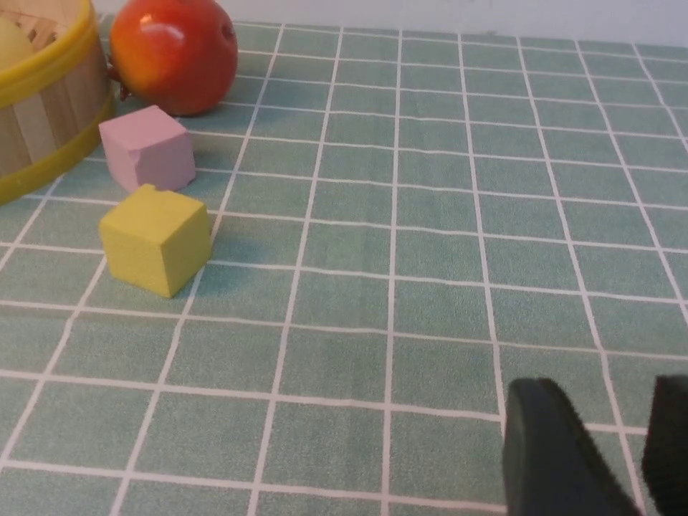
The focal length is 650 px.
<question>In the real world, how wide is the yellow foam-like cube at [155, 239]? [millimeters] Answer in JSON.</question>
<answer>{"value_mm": 53}</answer>
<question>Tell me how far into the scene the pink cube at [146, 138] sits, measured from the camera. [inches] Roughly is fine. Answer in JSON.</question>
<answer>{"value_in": 14}</answer>
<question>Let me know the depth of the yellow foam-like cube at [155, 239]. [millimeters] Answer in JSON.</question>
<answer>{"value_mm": 289}</answer>
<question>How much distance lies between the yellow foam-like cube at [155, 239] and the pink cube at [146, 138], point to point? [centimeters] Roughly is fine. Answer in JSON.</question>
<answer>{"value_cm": 8}</answer>
